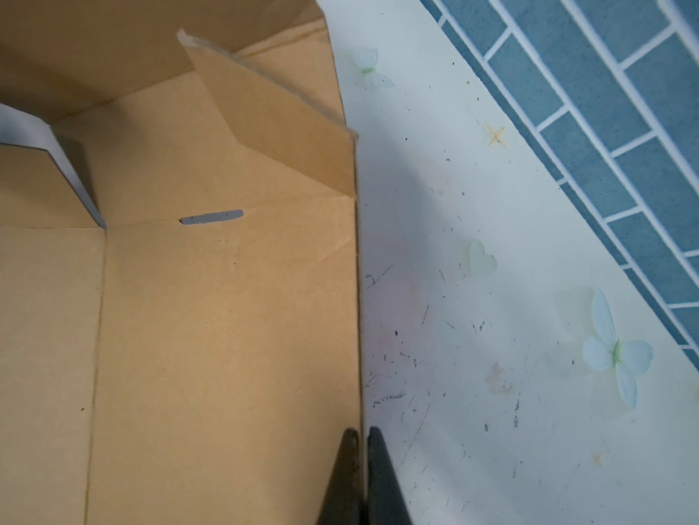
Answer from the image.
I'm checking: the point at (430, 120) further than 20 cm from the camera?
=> yes
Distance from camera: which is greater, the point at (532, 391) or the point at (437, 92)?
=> the point at (437, 92)
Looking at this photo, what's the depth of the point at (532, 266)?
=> approx. 29.8 cm
